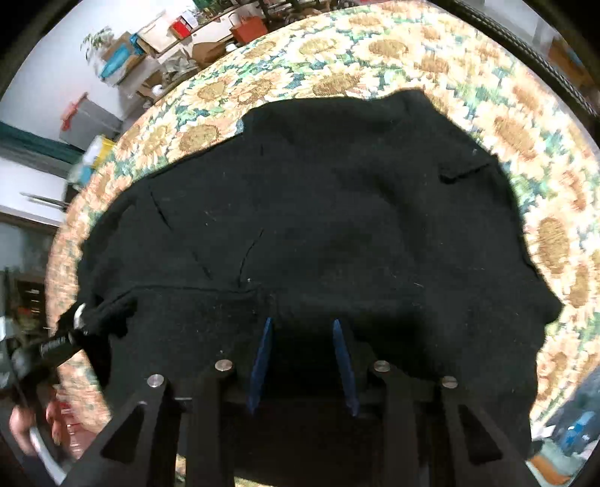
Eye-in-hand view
Prompt: Depth to pixel (x=389, y=197), please. Reply in plain English.
Response: Estimated at 13.8 cm.

Prompt: Depth to pixel (x=185, y=406), please. Reply in plain English.
Response: Estimated at 6.3 cm.

Prompt: Depth to pixel (x=447, y=98), please. Reply in plain English.
Response: Estimated at 13.4 cm.

Prompt: Depth to pixel (x=341, y=200), please. Reply in plain English.
Response: Estimated at 14.4 cm.

Prompt: Depth to pixel (x=303, y=219), please. Reply in plain English.
Response: Estimated at 14.5 cm.

Prompt: Depth to pixel (x=487, y=211), please. Reply in plain English.
Response: Estimated at 11.8 cm.

